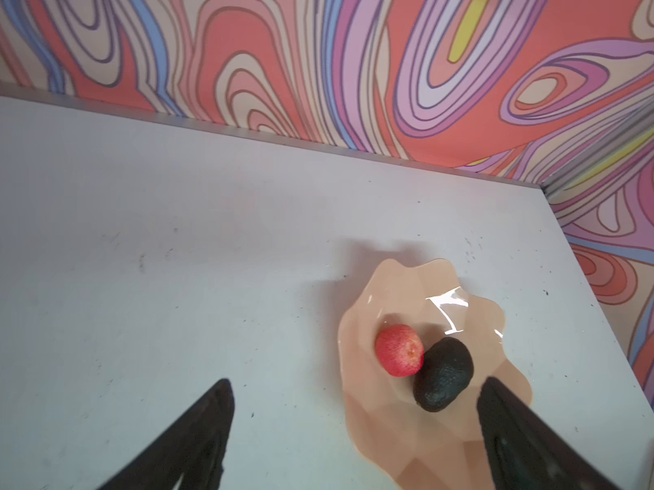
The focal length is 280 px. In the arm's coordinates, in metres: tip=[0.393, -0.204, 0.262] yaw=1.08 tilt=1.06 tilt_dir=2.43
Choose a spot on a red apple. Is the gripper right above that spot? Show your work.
Red apple: pixel (399, 349)
Going straight down, the gripper lands at: (266, 416)
Gap right in the picture ~ 0.133 m
Gap up in the picture ~ 0.061 m
Picture right, in the arm's axes = (cos(yaw), sin(yaw)) = (cos(1.08), sin(1.08)) = (0.471, 0.882)
Picture up, in the arm's axes = (-sin(yaw), cos(yaw)) = (-0.882, 0.471)
Move = gap right * picture right + gap up * picture up = 0.133 * (0.471, 0.882) + 0.061 * (-0.882, 0.471) = (0.009, 0.146) m
New position = tip + move = (0.393, -0.204) + (0.009, 0.146) = (0.402, -0.058) m
Distance to move = sqrt(0.009**2 + 0.146**2) = 0.146 m
Lined up (within 0.02 m)? 0.146 >= 0.02, so no
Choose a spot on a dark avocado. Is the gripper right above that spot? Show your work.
Dark avocado: pixel (443, 376)
Going straight down, the gripper lands at: (266, 416)
Gap right in the picture ~ 0.187 m
Gap up in the picture ~ 0.035 m
Picture right, in the arm's axes = (cos(yaw), sin(yaw)) = (cos(1.08), sin(1.08)) = (0.471, 0.882)
Picture up, in the arm's axes = (-sin(yaw), cos(yaw)) = (-0.882, 0.471)
Move = gap right * picture right + gap up * picture up = 0.187 * (0.471, 0.882) + 0.035 * (-0.882, 0.471) = (0.057, 0.181) m
New position = tip + move = (0.393, -0.204) + (0.057, 0.181) = (0.450, -0.023) m
Distance to move = sqrt(0.057**2 + 0.181**2) = 0.190 m
Lined up (within 0.02 m)? 0.190 >= 0.02, so no
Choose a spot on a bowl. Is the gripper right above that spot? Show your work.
Bowl: pixel (410, 288)
Going straight down, the gripper lands at: (266, 416)
Gap right in the picture ~ 0.167 m
Gap up in the picture ~ 0.140 m
Picture right, in the arm's axes = (cos(yaw), sin(yaw)) = (cos(1.08), sin(1.08)) = (0.471, 0.882)
Picture up, in the arm's axes = (-sin(yaw), cos(yaw)) = (-0.882, 0.471)
Move = gap right * picture right + gap up * picture up = 0.167 * (0.471, 0.882) + 0.140 * (-0.882, 0.471) = (-0.045, 0.213) m
New position = tip + move = (0.393, -0.204) + (-0.045, 0.213) = (0.348, 0.009) m
Distance to move = sqrt((-0.045)**2 + 0.213**2) = 0.218 m
Lined up (within 0.02 m)? 0.218 >= 0.02, so no
